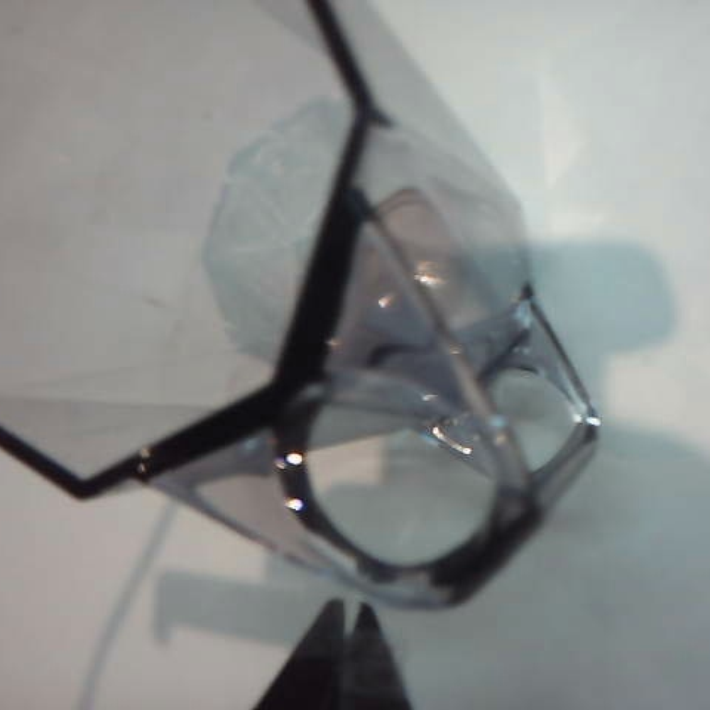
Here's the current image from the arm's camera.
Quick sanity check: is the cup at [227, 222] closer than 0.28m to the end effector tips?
Yes.

